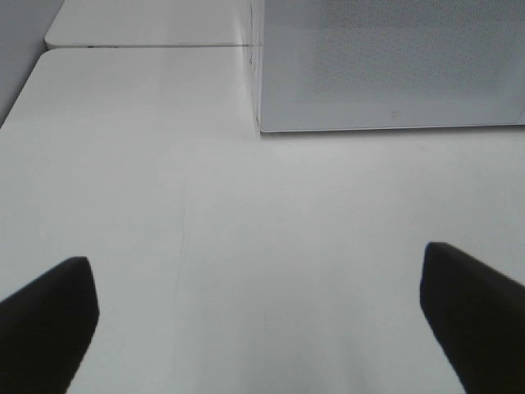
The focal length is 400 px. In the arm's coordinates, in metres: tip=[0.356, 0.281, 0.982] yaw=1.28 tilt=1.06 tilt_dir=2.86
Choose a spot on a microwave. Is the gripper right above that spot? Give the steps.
Microwave: at (340, 65)
Where the gripper would land: below the image
Gap right in the image ≈ 0.094 m
Gap up in the image ≈ 0.348 m
Image right, in the arm's axes = (cos(yaw), sin(yaw)) = (cos(1.28), sin(1.28)) = (0.287, 0.958)
Image up, in the arm's axes = (-sin(yaw), cos(yaw)) = (-0.958, 0.287)
Move = gap right × image right + gap up × image up = 0.094 × (0.287, 0.958) + 0.348 × (-0.958, 0.287) = (-0.306, 0.190) m
New position = tip + move = (0.356, 0.281) + (-0.306, 0.190) = (0.050, 0.471) m
Length of the move = √((-0.306)² + 0.190²) = 0.360 m
Lined up (within 0.02 m)? 0.360 ≥ 0.02, so no
